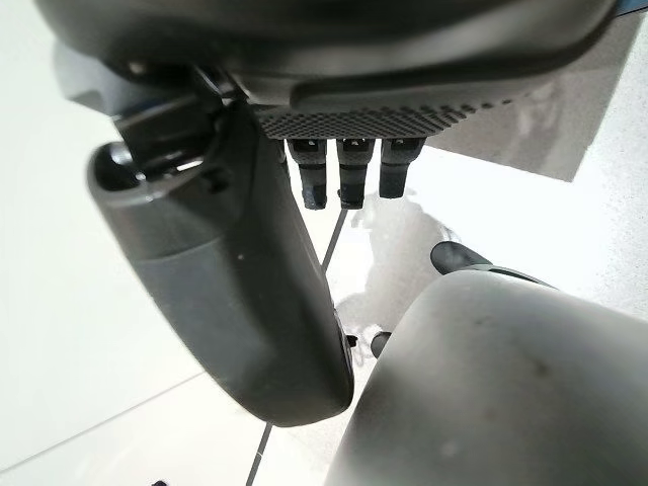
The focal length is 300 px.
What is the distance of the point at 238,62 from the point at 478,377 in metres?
0.087

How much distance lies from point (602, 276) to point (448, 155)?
1.198 ft

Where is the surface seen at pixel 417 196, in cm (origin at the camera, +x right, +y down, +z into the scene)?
(20.5, -11.9, 64.5)

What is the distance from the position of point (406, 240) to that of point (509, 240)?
0.644 feet

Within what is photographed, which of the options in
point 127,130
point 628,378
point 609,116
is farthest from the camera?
point 609,116

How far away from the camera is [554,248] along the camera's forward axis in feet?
1.899

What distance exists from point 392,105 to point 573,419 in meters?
0.080

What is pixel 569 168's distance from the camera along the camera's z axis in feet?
1.852

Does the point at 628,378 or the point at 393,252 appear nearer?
the point at 628,378

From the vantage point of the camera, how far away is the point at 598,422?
0.208 feet

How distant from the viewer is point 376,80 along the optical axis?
6.0 cm

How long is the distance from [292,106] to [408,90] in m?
0.025

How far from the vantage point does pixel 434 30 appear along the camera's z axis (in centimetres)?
5.0

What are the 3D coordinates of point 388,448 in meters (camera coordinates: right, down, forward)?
(0.016, 0.047, 0.074)

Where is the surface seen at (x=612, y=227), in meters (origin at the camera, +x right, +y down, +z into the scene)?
(0.532, -0.047, 0.551)

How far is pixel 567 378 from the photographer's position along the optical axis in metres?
0.073

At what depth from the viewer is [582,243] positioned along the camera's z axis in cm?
56.5

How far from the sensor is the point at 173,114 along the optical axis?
0.050 m

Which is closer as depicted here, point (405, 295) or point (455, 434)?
point (455, 434)

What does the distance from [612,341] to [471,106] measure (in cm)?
7.5

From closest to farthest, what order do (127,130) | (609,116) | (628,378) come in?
(127,130) → (628,378) → (609,116)

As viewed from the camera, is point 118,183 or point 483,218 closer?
point 118,183

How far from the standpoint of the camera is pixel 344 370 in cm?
9.2
